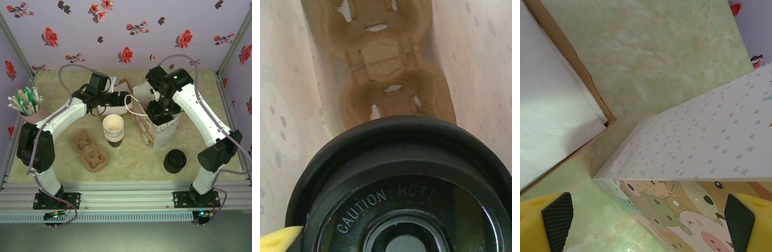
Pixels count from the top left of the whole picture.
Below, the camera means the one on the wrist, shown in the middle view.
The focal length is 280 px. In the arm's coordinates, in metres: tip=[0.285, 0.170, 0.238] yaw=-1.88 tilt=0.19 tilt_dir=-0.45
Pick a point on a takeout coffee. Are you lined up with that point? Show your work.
Takeout coffee: pixel (404, 216)
Where the gripper would land: (408, 239)
Offset right in the picture ≈ 0.000 m
Offset up in the picture ≈ 0.015 m
Picture right, in the arm's axes = (cos(yaw), sin(yaw)) = (cos(-1.88), sin(-1.88)) = (-0.304, -0.953)
Picture up, in the arm's axes = (-sin(yaw), cos(yaw)) = (0.953, -0.304)
Move = offset right × picture right + offset up × picture up = 0.000 × (-0.304, -0.953) + 0.015 × (0.953, -0.304) = (0.014, -0.005) m
Target = tip + move = (0.285, 0.170) + (0.014, -0.005) = (0.299, 0.165) m
Length of the move = √(0.014² + (-0.005)²) = 0.015 m
Lined up (within 0.02 m)? 0.015 < 0.02, so yes
